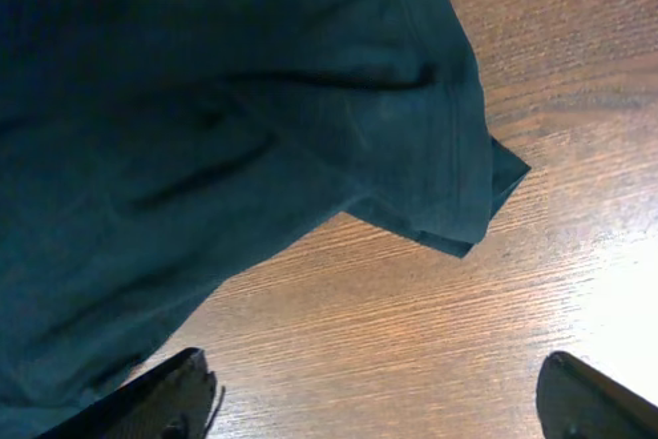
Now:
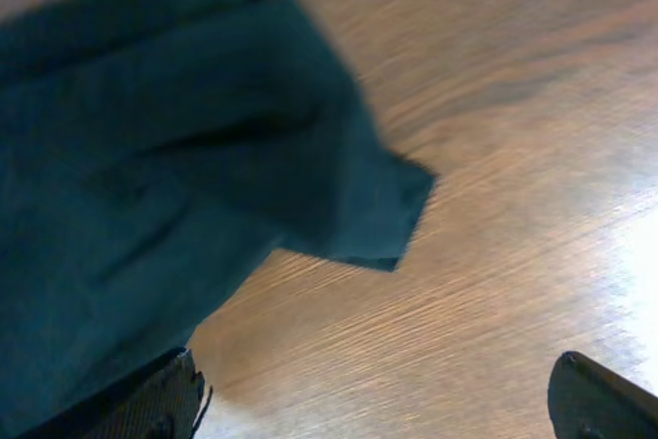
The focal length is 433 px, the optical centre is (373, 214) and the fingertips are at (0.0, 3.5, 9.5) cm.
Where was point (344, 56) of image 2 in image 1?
[463, 25]
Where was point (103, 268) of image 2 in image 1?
[141, 193]
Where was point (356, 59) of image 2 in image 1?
[476, 30]
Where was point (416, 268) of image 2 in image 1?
[483, 257]
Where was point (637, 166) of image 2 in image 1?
out of view
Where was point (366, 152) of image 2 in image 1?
[472, 126]
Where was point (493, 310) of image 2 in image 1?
[550, 314]
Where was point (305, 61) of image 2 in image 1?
[421, 20]
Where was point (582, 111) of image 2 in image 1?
out of view
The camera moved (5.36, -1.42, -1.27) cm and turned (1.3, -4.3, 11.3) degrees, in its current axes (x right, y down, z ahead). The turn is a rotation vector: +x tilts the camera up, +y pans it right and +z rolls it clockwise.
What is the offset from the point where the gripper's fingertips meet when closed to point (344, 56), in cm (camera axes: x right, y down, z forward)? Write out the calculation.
Match in image 1: (463, 25)
Lens distortion: small
Without the rotation = (463, 25) rotated by (-1.3, 4.3, -11.3) degrees = (458, 17)
Parallax in x = 458 - 344 = 114 px
Pixels from centre = 458 - 373 = 85 px
Depth = (focal length * move right - pixels from centre * move ahead) / parallax = (433 * 5.36 - 85 * (-1.27)) / 114 = (2320.88 - (-107.95)) / 114 = 2428.83 / 114 = 21.3 cm
Right of the camera = (x - centre x) * depth / focal length = (344 - 373) * 21.3 / 433 = -1.4 cm
Down from the camera = (y - centre y) * depth / focal length = (56 - 214) * 21.3 / 433 = -7.8 cm
From the fingertips = (right, down, depth) - fingertips = (-1.4, -7.8, 21.3) - (0.0, 3.5, 9.5) = (-1.4, -11.3, 11.8) cm
Between the fingers? no
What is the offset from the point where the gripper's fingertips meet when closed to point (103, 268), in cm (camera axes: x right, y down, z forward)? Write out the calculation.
Match in image 1: (141, 193)
Lens distortion: small
Without the rotation = (141, 193) rotated by (-1.3, 4.3, -11.3) degrees = (182, 244)
Parallax in x = 182 - 103 = 79 px
Pixels from centre = 182 - 373 = -191 px
Depth = (focal length * move right - pixels from centre * move ahead) / parallax = (433 * 5.36 - (-191) * (-1.27)) / 79 = (2320.88 - 242.57) / 79 = 2078.31 / 79 = 26.3 cm
Right of the camera: about -16.6 cm
Down from the camera: about 3.3 cm
From the fingertips = (right, down, depth) - fingertips = (-16.6, 3.3, 26.3) - (0.0, 3.5, 9.5) = (-16.6, -0.2, 16.8) cm
Between the fingers? no
